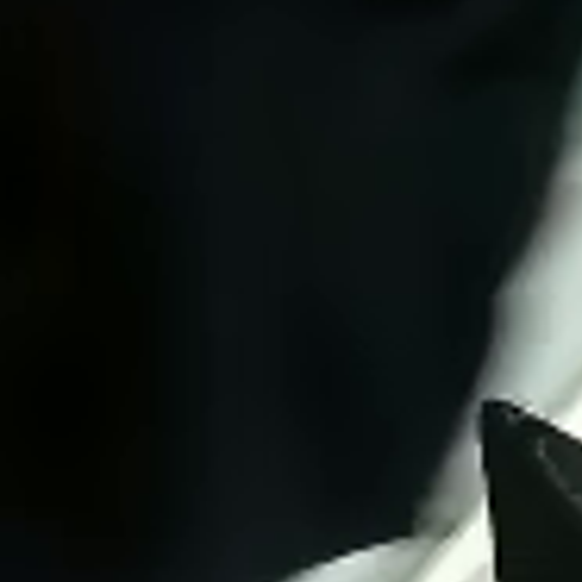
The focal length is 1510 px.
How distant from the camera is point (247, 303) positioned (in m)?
0.344

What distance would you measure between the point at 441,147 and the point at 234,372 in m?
0.078

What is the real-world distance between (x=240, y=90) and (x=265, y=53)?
11 millimetres

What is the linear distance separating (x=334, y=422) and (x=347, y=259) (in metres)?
0.040

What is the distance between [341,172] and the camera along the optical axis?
35.4cm

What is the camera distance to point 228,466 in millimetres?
349

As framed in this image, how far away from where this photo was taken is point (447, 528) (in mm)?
402

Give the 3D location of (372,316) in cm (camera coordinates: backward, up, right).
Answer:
(-36.8, -0.6, 2.0)

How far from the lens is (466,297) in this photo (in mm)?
385

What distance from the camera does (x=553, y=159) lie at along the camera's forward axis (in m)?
0.395

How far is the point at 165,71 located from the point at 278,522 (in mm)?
112

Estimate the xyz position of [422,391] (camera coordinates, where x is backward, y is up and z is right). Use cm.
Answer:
(-38.3, -2.5, 3.3)

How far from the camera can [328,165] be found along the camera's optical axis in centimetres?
35.2

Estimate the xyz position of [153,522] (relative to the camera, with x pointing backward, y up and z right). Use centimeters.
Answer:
(-34.0, -5.2, -3.1)

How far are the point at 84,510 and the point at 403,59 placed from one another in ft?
0.426

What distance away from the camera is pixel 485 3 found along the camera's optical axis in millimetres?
371

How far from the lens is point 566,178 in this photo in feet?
1.318

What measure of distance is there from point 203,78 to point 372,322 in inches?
3.08
